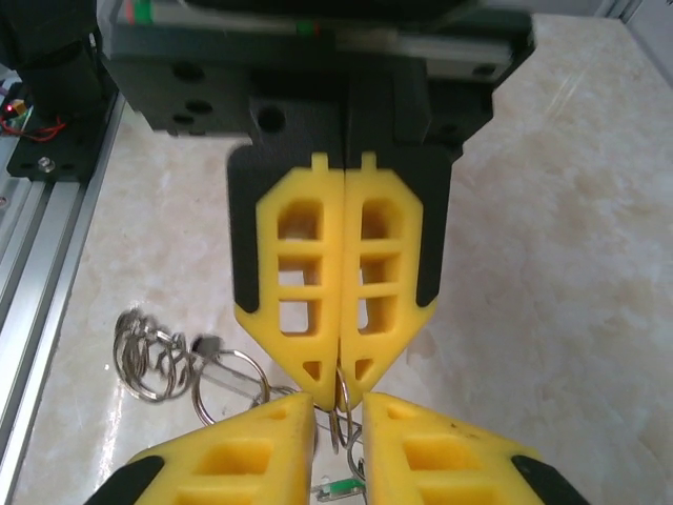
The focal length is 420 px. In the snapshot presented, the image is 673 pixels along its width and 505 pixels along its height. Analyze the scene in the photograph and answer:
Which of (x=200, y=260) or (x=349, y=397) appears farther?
(x=200, y=260)

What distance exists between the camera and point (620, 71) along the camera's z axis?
577mm

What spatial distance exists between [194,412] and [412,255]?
0.824 feet

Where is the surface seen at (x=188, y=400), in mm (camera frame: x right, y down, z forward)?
(-106, 103, 296)

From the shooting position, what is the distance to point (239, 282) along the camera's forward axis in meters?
0.094

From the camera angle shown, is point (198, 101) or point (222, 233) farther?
point (222, 233)

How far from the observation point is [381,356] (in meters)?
0.105

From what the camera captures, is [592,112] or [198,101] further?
[592,112]

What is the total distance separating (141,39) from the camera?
82 mm

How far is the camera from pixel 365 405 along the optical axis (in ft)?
0.273

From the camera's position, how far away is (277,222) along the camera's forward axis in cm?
9.3

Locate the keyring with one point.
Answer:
(138, 356)

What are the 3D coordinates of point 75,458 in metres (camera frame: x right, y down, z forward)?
(-0.172, 0.133, 0.270)

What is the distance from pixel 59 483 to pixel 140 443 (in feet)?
0.165

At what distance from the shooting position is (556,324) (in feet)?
1.177

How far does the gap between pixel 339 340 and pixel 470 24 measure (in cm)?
8.3

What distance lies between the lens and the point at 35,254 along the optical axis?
342 millimetres

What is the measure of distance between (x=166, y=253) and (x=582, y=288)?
37.6 centimetres
